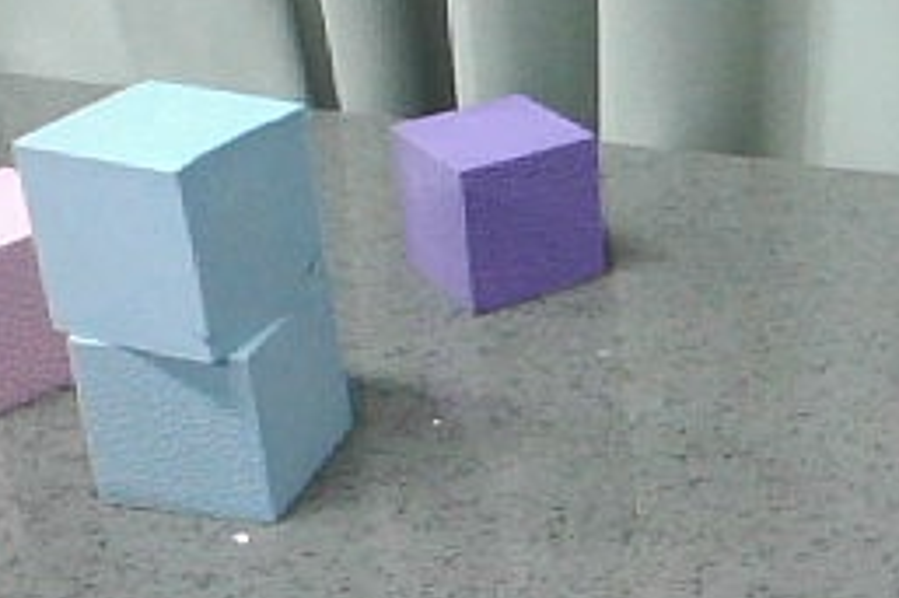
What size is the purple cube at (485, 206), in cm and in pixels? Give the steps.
Actual span ≈ 7.9 cm
Edge pixels: (405, 225), (596, 181)
Span in pixels = √((596 − 405)² + (225 − 181)²) = 196 px
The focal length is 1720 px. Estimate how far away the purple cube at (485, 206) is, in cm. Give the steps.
Distance from the camera = focal length × actual span ÷ span in pixels = 1720 × 7.9 ÷ 196 = 69.3 cm
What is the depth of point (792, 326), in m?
0.645
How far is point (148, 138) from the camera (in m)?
0.497
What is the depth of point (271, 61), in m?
0.870
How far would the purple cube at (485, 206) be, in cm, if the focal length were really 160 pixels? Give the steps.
Distance from the camera = focal length × actual span ÷ span in pixels = 160 × 7.9 ÷ 196 = 6.4 cm
